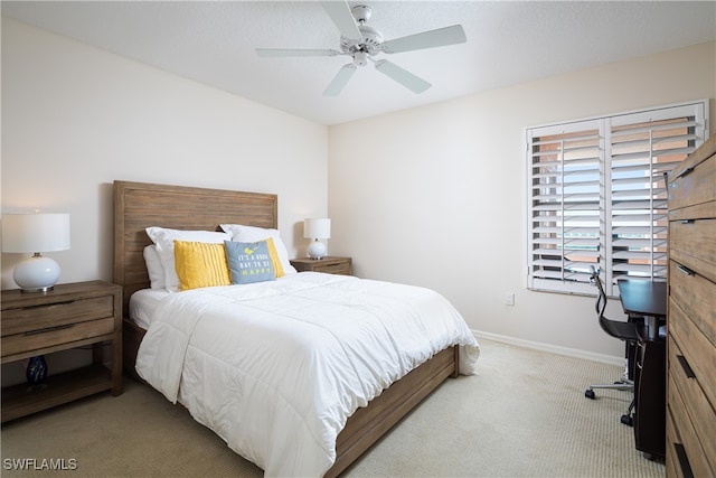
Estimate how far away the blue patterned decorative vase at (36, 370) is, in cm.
235.0
